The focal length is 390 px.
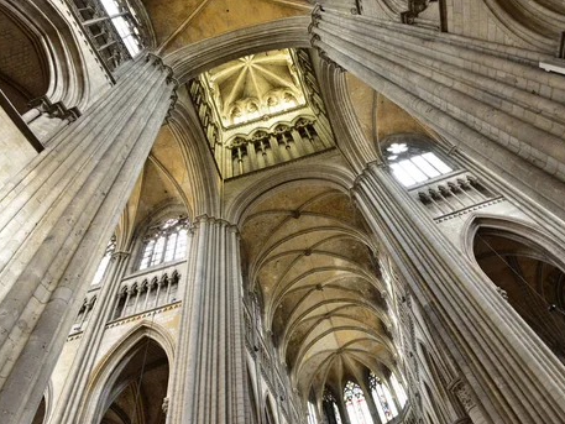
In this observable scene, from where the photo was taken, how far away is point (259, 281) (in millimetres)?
17185

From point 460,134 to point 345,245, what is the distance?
1343 cm

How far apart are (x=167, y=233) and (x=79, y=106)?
9262 millimetres

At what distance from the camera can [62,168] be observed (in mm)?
4654

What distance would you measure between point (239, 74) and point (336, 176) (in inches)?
329

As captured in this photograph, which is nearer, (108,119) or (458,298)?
(108,119)

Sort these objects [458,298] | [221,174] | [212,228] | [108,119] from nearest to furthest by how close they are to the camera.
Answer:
[108,119] < [458,298] < [212,228] < [221,174]

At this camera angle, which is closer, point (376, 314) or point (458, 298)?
point (458, 298)

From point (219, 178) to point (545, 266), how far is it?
1173cm

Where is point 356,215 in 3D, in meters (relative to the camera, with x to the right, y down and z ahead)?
(3.07, 0.15, 16.16)

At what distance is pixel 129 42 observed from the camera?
35.6ft

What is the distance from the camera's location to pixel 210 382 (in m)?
7.66

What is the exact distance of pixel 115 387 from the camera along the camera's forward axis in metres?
10.4

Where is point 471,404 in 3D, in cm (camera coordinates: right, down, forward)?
(338, 344, 688)

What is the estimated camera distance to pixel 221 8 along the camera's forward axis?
1305 centimetres

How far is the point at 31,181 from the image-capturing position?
4191mm

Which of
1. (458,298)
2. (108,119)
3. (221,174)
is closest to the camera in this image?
(108,119)

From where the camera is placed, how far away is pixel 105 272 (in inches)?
518

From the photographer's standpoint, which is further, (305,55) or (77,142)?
(305,55)

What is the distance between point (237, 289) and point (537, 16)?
873 cm

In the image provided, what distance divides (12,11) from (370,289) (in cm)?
1712

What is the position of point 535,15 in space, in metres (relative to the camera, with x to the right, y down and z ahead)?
(2.52, -1.95, 3.81)

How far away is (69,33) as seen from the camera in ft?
23.1
